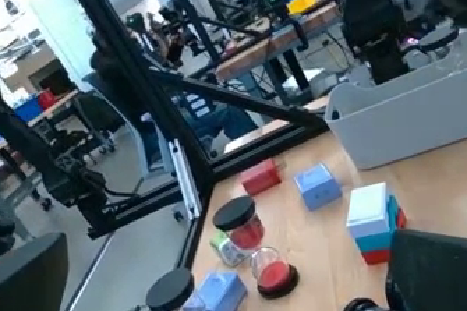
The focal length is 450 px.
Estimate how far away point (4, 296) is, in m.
0.079
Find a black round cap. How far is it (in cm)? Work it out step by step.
Pixel: (170, 290)
Opposite edges: (152, 310), (190, 272)
Size in pixels = sqrt((190 - 152)^2 + (310 - 272)^2) = 54 px
Physical size ≈ 4.4 cm
Distance = focal length * physical size / size in pixels = 450 * 4.4 / 54 = 36.7 cm
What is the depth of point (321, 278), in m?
0.448
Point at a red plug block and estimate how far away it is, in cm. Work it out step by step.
Pixel: (259, 177)
Opposite edges: (243, 186), (278, 168)
Size in pixels = sqrt((278 - 243)^2 + (186 - 168)^2) = 39 px
Physical size ≈ 6.0 cm
Distance = focal length * physical size / size in pixels = 450 * 6.0 / 39 = 69.2 cm
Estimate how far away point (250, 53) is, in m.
1.882
